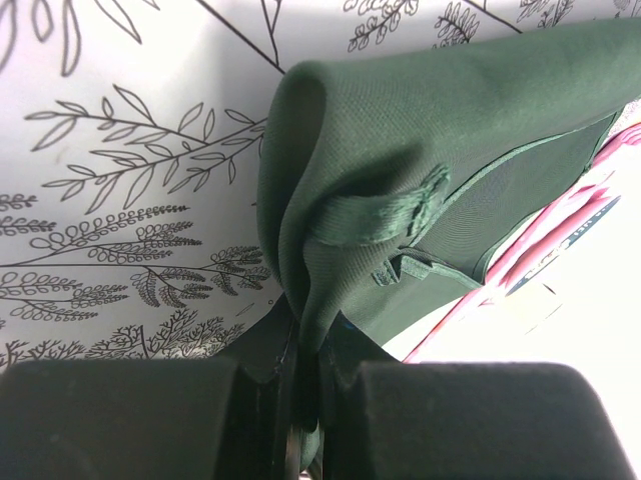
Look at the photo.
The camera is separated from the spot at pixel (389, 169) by 7.9 cm.
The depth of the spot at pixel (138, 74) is 5.8 cm.
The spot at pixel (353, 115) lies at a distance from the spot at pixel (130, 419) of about 5.6 cm.
